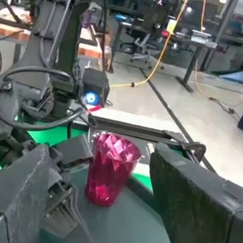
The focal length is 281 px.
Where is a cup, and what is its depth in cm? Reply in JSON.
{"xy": [112, 169], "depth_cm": 46.4}
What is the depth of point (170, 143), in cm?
75.3
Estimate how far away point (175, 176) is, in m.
0.084
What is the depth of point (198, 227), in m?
0.072
